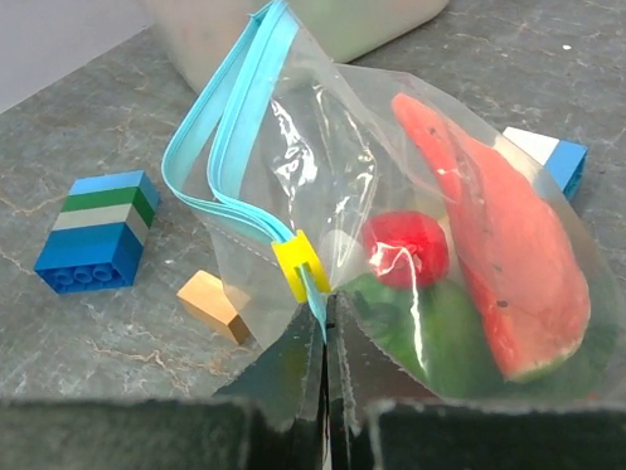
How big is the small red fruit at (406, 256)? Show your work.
Actual span ≈ 2.7 cm
Opposite edges: (398, 212), (413, 286)
Apparent span = √((413 - 398)² + (286 - 212)²) = 76 px
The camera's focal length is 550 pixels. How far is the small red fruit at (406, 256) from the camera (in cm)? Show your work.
Distance = focal length · actual span / apparent span = 550 · 2.7 / 76 = 19.5 cm
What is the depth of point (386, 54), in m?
0.55
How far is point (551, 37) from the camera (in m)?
0.51
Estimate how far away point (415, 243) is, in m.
0.19
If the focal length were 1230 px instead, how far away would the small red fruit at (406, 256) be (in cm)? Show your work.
Distance = focal length · actual span / apparent span = 1230 · 2.7 / 76 = 43.7 cm
